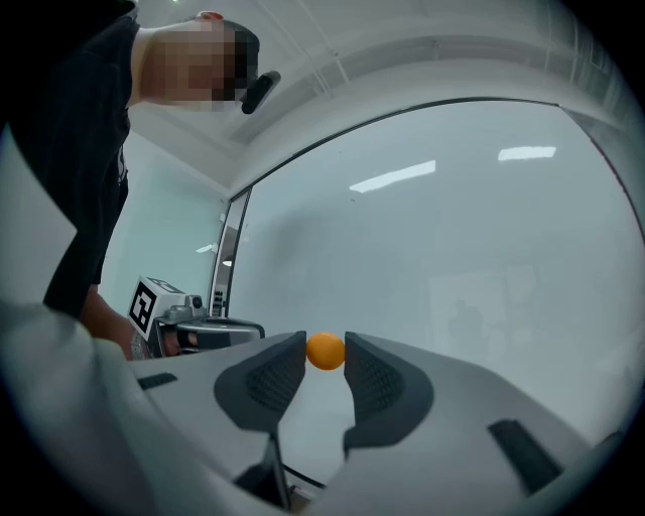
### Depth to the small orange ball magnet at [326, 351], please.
Approximately 0.098 m.

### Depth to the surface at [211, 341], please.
Approximately 0.139 m.

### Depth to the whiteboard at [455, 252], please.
Approximately 0.185 m.

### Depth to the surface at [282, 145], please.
Approximately 1.274 m.

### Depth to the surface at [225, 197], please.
Approximately 1.532 m.

